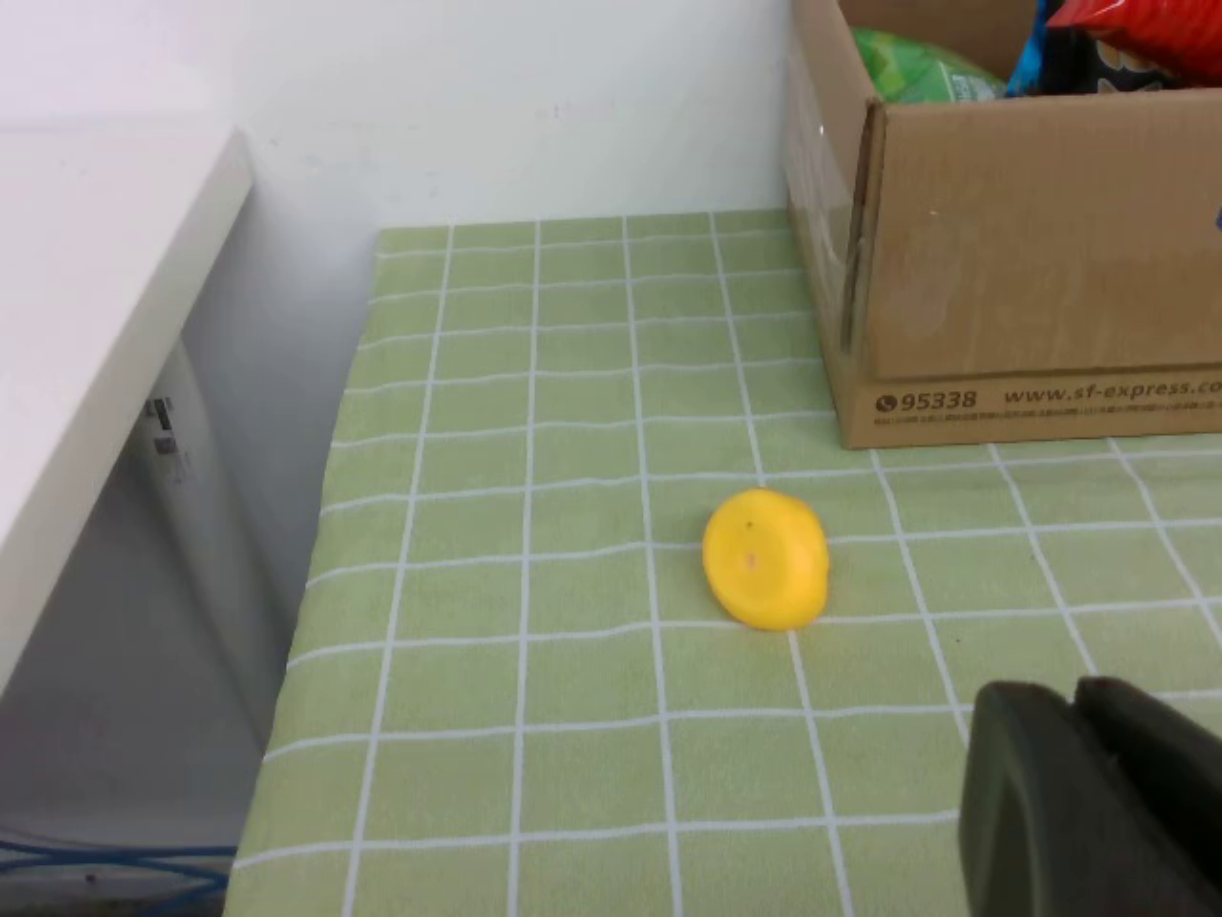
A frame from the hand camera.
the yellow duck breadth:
0.041 metres
